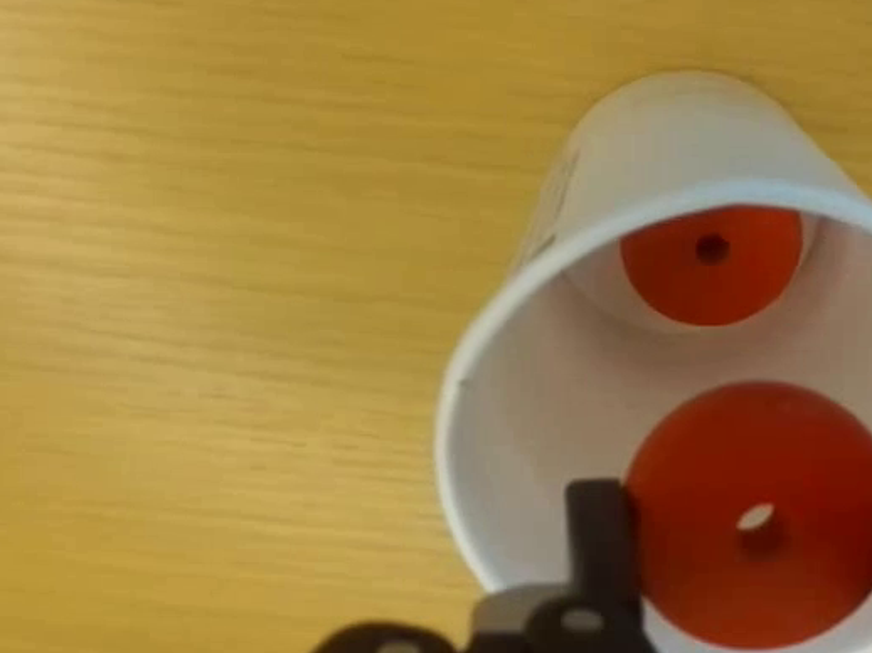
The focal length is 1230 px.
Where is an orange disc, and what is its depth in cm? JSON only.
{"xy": [761, 473], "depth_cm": 16.1}
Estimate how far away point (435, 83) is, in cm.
26.5
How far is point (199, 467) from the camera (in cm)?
31.9
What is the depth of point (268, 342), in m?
0.30
